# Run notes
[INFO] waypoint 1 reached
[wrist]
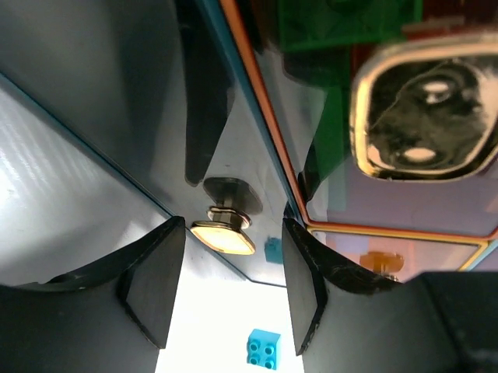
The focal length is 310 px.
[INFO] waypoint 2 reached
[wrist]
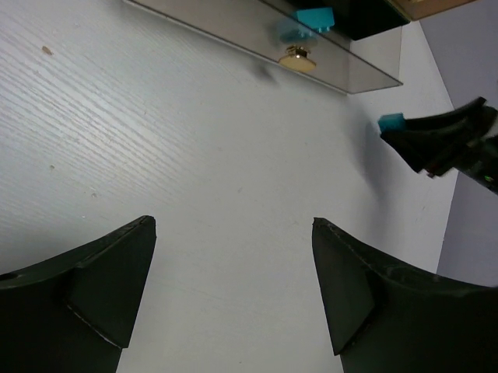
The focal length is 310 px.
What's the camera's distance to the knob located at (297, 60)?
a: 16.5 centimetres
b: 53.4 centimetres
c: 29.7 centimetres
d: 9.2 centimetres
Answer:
c
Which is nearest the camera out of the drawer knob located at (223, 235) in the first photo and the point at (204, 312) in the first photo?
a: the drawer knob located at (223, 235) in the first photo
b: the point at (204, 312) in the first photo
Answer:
a
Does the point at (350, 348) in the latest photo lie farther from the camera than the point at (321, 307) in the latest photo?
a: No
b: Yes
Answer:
a
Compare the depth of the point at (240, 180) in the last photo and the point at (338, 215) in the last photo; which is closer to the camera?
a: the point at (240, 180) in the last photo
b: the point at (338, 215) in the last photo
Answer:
a
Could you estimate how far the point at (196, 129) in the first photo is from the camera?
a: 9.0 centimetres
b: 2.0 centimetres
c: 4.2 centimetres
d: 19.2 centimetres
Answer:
a
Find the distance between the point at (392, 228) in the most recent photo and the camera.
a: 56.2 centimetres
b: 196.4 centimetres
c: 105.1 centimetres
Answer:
a
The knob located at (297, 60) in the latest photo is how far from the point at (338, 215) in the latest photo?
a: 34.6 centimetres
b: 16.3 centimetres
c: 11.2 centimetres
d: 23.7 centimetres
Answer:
d
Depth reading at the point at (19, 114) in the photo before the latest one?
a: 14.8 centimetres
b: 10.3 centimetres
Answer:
b
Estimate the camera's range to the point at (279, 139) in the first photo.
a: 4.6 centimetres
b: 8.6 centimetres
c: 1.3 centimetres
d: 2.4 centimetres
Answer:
b
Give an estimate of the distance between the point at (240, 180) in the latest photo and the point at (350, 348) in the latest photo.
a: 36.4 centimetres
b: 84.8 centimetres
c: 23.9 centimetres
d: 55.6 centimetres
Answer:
c
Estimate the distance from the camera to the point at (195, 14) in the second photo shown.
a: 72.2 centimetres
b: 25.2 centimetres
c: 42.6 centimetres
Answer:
b
